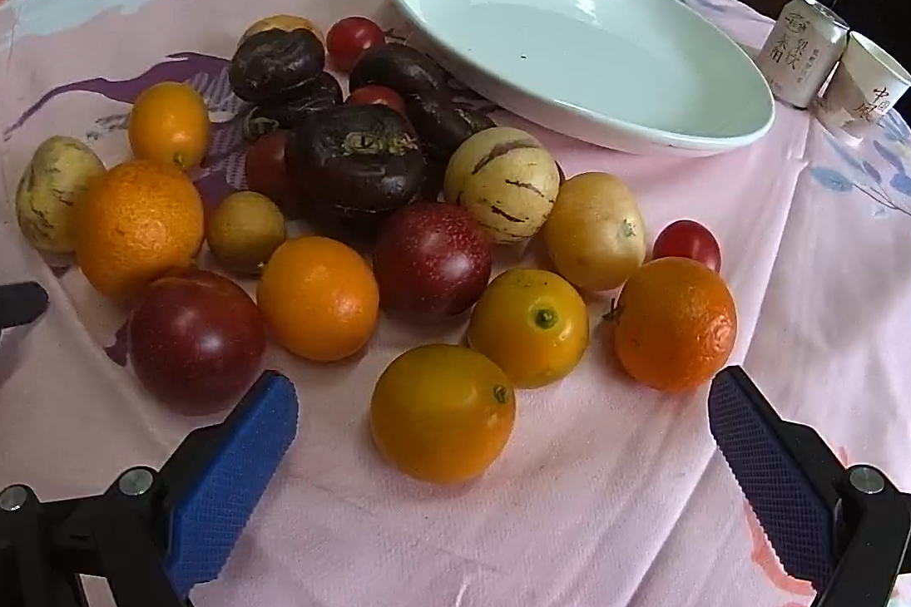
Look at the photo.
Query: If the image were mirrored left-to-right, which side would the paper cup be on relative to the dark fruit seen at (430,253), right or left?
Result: left
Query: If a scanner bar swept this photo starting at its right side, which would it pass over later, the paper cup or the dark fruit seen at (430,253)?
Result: the dark fruit
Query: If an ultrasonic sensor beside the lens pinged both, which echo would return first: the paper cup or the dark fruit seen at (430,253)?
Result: the dark fruit
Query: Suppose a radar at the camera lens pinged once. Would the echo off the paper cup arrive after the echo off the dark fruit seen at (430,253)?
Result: yes
